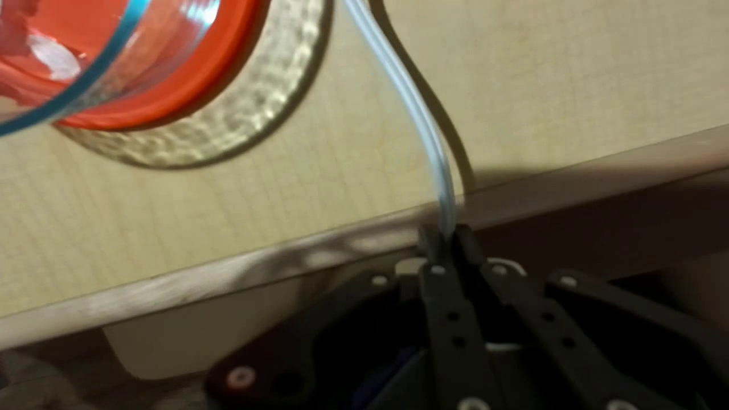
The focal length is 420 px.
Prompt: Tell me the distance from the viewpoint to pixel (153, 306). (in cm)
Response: It's about 21.9 cm away.

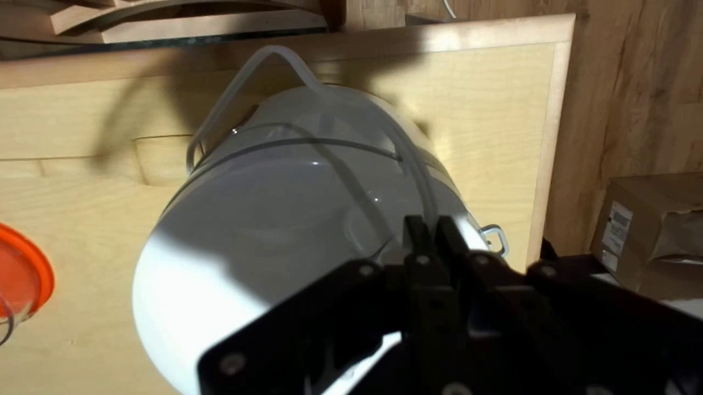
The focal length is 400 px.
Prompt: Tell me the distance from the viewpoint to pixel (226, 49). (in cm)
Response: It's about 43.4 cm away.

